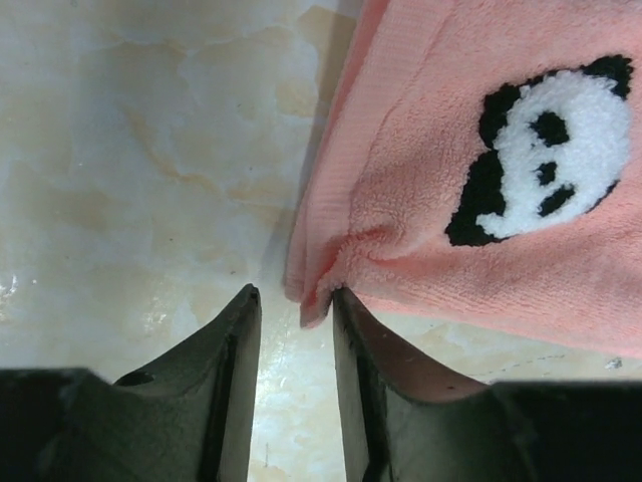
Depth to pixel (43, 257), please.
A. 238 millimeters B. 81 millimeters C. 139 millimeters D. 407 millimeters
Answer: C
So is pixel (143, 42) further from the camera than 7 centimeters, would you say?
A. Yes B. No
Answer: A
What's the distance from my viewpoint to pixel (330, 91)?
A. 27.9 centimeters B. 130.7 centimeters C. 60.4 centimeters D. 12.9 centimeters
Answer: D
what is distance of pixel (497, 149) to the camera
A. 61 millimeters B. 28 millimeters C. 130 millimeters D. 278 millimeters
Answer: C
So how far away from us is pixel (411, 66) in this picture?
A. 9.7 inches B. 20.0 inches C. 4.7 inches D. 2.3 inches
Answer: C
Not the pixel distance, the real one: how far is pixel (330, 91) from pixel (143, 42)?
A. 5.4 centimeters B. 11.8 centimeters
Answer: A
